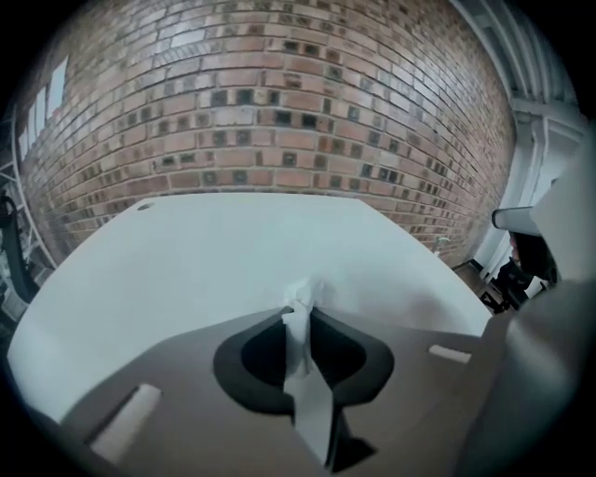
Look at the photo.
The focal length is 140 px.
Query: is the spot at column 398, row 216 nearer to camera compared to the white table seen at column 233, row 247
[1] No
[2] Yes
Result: 1
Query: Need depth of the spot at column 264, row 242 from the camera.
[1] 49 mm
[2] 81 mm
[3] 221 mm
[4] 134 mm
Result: 3
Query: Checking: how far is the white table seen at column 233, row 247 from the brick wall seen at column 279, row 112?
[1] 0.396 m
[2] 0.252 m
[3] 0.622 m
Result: 1
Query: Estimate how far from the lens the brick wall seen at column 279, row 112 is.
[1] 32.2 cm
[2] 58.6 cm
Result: 1
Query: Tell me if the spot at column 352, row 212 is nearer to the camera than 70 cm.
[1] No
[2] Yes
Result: 2
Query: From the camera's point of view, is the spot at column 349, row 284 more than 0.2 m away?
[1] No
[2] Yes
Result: 1
